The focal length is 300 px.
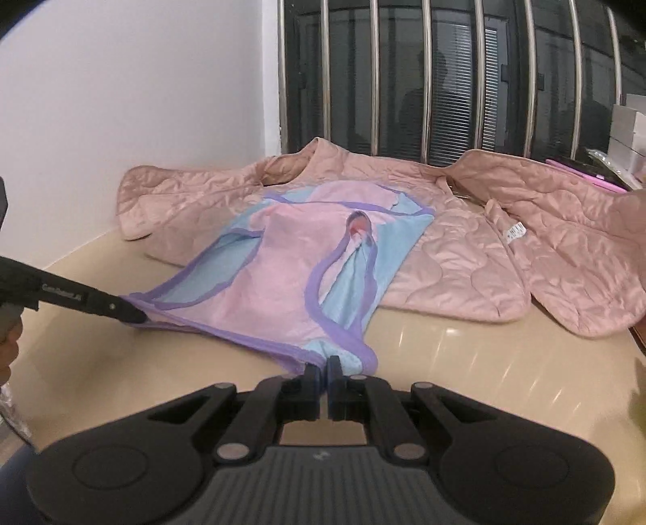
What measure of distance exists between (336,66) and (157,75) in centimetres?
46.2

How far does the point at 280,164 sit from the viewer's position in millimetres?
660

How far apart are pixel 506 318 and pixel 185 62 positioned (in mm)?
816

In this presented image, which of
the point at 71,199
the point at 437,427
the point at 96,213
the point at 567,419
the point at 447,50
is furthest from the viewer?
the point at 447,50

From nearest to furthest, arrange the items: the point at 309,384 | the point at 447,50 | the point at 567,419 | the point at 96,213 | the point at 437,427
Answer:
1. the point at 437,427
2. the point at 309,384
3. the point at 567,419
4. the point at 96,213
5. the point at 447,50

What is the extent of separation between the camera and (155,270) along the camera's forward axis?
0.332 m

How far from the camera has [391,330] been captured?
0.784ft

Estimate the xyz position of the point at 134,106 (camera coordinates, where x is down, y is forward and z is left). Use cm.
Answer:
(-39.1, 45.0, 39.7)

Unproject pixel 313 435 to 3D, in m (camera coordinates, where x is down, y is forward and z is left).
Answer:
(0.081, 0.157, 0.006)

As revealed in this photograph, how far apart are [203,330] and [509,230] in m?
0.413

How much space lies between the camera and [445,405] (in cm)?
7.8

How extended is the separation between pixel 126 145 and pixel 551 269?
0.776 metres

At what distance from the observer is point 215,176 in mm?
670

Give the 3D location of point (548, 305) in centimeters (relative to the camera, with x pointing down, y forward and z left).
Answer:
(1.4, 25.0, -23.6)

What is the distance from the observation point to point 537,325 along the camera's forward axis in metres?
0.235

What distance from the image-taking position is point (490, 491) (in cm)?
3.9

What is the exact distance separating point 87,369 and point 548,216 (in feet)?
2.184

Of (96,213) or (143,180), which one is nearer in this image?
(96,213)

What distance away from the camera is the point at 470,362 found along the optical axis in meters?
0.206

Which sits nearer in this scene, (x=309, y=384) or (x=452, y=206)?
(x=309, y=384)

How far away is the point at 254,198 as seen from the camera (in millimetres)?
544

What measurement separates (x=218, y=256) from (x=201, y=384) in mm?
161

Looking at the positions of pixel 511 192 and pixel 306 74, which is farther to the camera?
pixel 306 74
